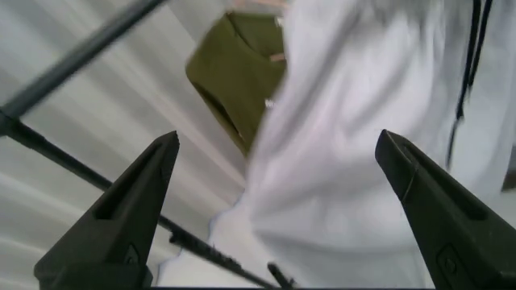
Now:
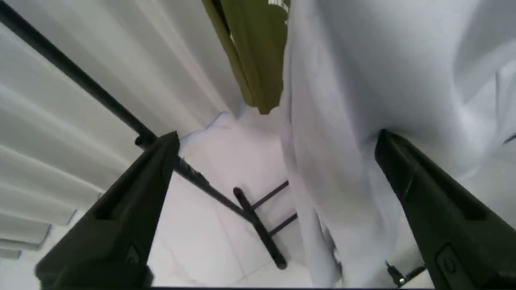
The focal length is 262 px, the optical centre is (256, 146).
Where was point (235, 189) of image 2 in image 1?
[270, 264]
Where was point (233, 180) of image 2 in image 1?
[266, 256]
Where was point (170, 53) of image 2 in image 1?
[192, 146]
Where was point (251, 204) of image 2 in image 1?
[288, 280]
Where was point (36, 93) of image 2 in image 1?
[83, 201]
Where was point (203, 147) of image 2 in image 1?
[232, 225]
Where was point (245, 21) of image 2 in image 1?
[249, 120]
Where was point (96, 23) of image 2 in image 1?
[129, 135]
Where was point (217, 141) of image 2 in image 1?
[245, 217]
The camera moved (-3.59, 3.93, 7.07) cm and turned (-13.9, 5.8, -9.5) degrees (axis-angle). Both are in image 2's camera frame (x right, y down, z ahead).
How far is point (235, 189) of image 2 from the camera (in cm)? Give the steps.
Same point in image 1: (270, 264)
Lens distortion: small
With the camera's turn undone = (270, 264) rotated by (13.9, -5.8, 9.5) degrees = (230, 193)
Disparity in x = 230 - 235 = -5 px, too small to triangulate
Depth by eye ≈ 123.9 cm
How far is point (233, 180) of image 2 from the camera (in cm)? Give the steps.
Same point in image 1: (266, 256)
Lens distortion: small
With the camera's turn undone = (266, 256) rotated by (13.9, -5.8, 9.5) degrees = (228, 185)
Disparity in x = 228 - 233 = -5 px, too small to triangulate
Depth by eye ≈ 129.1 cm
